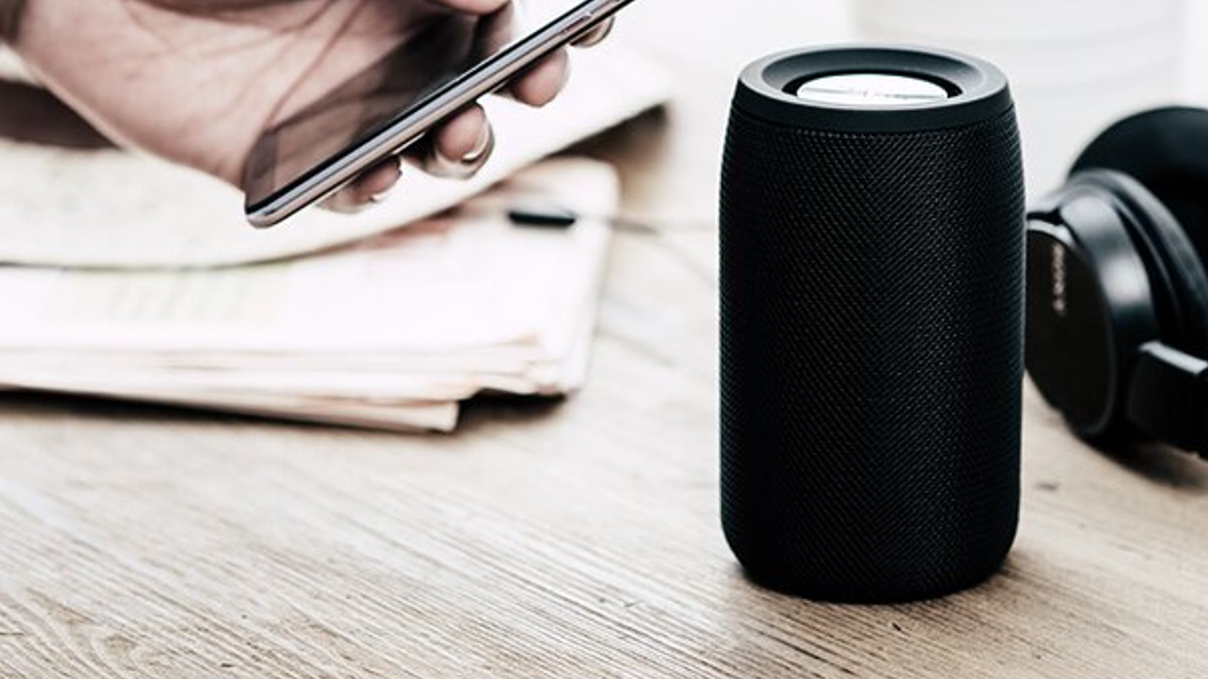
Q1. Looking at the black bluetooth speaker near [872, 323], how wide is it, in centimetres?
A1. 7.0 cm.

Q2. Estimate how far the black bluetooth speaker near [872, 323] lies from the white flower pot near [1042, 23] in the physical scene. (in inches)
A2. 10.7 in.

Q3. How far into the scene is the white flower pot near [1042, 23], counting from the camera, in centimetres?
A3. 93.6 cm.

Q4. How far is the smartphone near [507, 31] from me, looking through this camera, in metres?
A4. 0.774 m.

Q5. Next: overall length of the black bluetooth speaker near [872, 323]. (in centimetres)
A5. 13.0 cm.

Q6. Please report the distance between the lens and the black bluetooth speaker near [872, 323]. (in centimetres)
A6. 68.5 cm.

